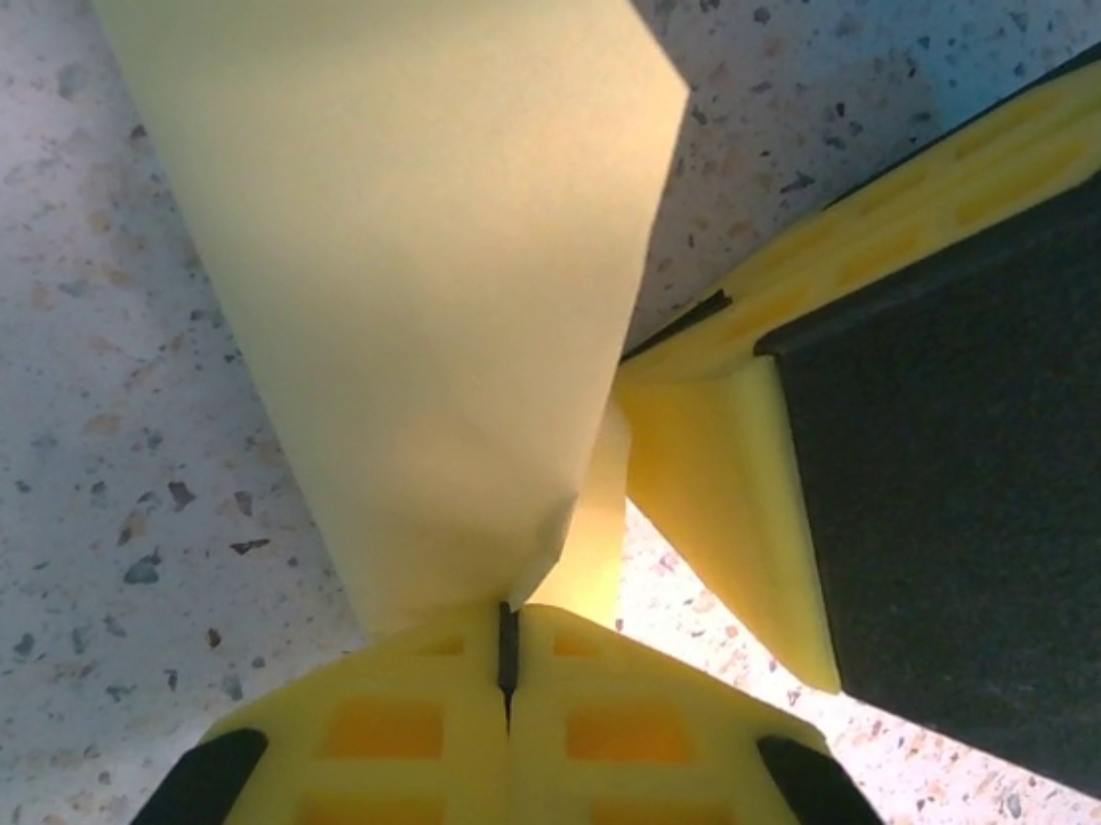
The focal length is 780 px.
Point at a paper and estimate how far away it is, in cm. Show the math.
Position in the image: (408, 102)
Edges: (209, 271), (674, 72)
Size in pixels = sqrt((674 - 209)^2 + (271 - 72)^2) = 506 px
True size: about 6.1 cm
Depth = focal length * true size / size in pixels = 780 * 6.1 / 506 = 9.4 cm
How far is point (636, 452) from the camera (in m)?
0.094
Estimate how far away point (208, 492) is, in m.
0.091
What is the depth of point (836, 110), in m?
0.107
